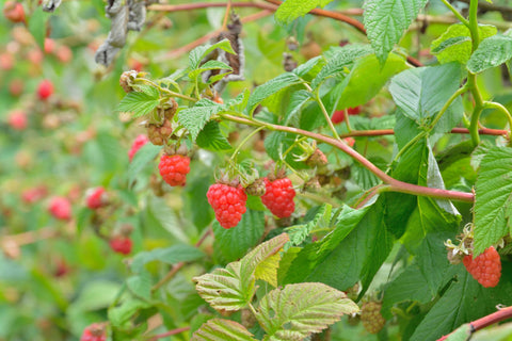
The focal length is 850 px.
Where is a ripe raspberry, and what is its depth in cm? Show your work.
Location: (227, 204)
Edge pixels: (219, 183), (236, 225)
Span in the image = sqrt((236 - 219)^2 + (225 - 183)^2) = 45 px
Physical span ≈ 2.1 cm
Depth = focal length * physical span / span in the image = 850 * 2.1 / 45 = 39.7 cm
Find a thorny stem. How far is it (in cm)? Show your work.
Location: (364, 161)
Edge pixels: (223, 114), (470, 201)
Span in the image = sqrt((470 - 223)^2 + (201 - 114)^2) = 262 px
Physical span ≈ 12.0 cm
Depth = focal length * physical span / span in the image = 850 * 12.0 / 262 = 38.9 cm
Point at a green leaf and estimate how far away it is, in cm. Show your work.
Location: (166, 256)
Edge pixels: (131, 262), (201, 250)
Span in the image = sqrt((201 - 131)^2 + (262 - 250)^2) = 71 px
Physical span ≈ 4.5 cm
Depth = focal length * physical span / span in the image = 850 * 4.5 / 71 = 53.9 cm
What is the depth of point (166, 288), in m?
0.593
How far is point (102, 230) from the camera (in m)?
0.734
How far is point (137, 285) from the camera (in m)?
0.567
